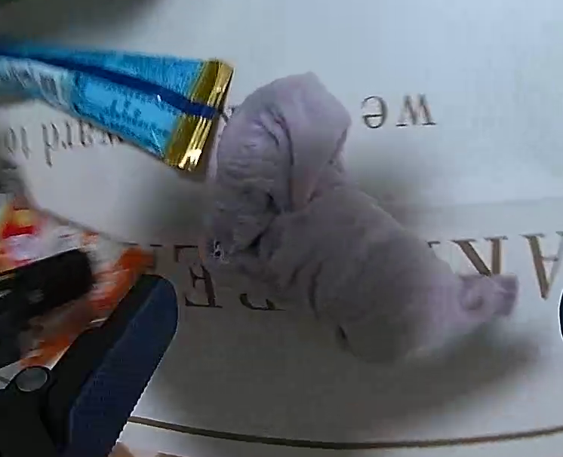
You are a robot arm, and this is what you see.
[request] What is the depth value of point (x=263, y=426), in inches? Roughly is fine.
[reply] The camera is 9 inches from point (x=263, y=426).
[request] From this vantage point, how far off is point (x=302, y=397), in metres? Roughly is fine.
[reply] About 0.22 metres.
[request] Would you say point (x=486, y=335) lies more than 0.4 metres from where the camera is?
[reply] no
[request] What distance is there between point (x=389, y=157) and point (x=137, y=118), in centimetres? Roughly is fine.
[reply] 10 centimetres or so.
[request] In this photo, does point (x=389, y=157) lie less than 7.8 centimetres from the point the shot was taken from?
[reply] no
